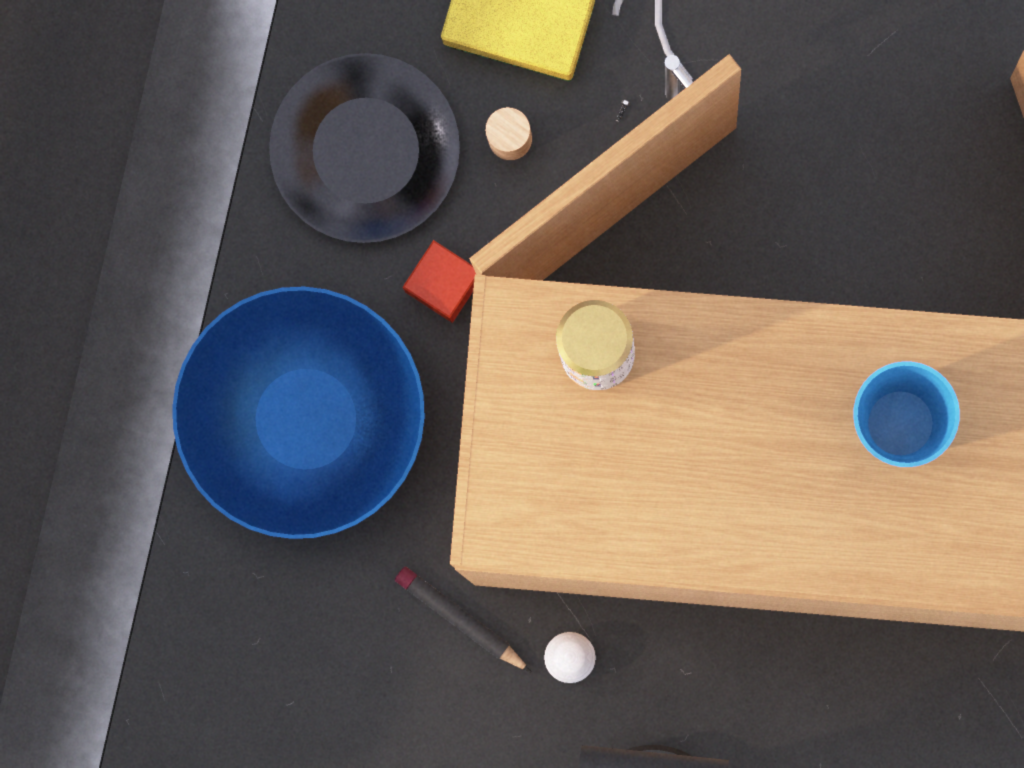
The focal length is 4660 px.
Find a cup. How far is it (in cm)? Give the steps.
Position in the image: (906, 414)
Edge pixels: (869, 376), (943, 450)
Size in the image = √((943 - 869)² + (450 - 376)²) = 105 px
Physical size ≈ 7.4 cm
Distance = focal length × physical size / size in the image = 4660 × 7.4 / 105 = 328.4 cm
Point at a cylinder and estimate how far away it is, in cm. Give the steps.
Position in the image: (509, 133)
Edge pixels: (509, 108), (509, 159)
Size in the image = 159 - 108 = 51 px
Physical size ≈ 4.1 cm
Distance = focal length × physical size / size in the image = 4660 × 4.1 / 51 = 374.6 cm
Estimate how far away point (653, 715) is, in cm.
364.8
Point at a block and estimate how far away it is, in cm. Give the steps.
Position in the image: (441, 281)
Edge pixels: (427, 305), (458, 256)
Size in the image = √((458 - 427)² + (305 - 256)²) = 58 px
Physical size ≈ 4.5 cm
Distance = focal length × physical size / size in the image = 4660 × 4.5 / 58 = 361.6 cm
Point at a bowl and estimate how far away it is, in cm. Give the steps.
Position in the image: (298, 412)
Edge pixels: (173, 413), (423, 413)
Size in the image = 423 - 173 = 250 px
Physical size ≈ 19.4 cm
Distance = focal length × physical size / size in the image = 4660 × 19.4 / 250 = 361.6 cm
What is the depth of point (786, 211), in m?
3.675
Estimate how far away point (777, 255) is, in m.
3.673
